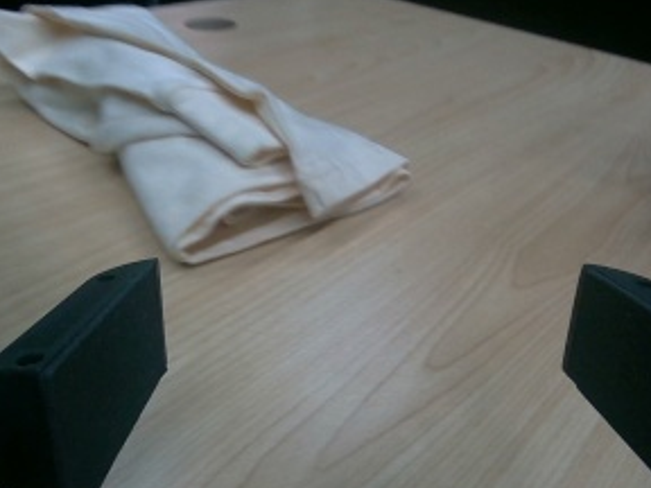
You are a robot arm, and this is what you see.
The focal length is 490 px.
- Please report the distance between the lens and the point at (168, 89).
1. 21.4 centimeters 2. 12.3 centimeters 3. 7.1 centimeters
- 1
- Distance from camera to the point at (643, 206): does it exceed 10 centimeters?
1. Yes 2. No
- 1
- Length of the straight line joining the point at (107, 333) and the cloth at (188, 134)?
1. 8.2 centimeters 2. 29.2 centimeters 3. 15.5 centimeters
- 3
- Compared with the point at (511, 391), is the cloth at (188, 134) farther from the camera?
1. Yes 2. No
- 1
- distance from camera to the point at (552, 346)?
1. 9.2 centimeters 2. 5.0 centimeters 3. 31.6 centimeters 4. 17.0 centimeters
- 4
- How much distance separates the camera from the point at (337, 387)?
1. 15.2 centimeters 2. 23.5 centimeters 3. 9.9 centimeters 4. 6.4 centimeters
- 1
